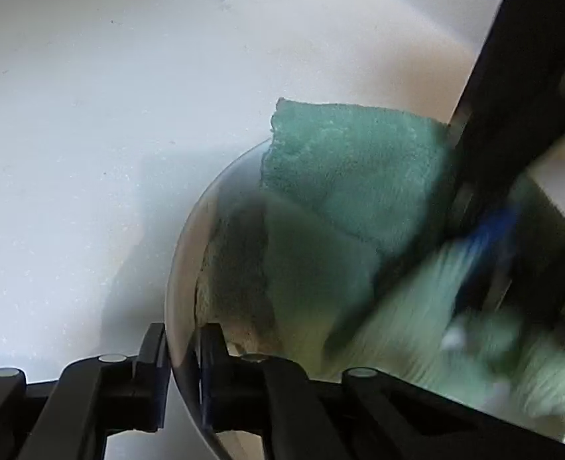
Operator: Which one's further back, the spot at 140,257 or the spot at 125,385?
Robot: spot at 140,257
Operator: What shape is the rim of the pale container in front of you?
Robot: The visible part of the rim is curved, like part of a circle.
Operator: Give me the range from the camera to the white counter near 2,134. (in inches) Leave out the unit.
Robot: 10.1
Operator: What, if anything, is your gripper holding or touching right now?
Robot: The black jaws at the bottom of the view are on either side of the pale rim of a round container, appearing to grip it.
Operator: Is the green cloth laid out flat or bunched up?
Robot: Bunched up
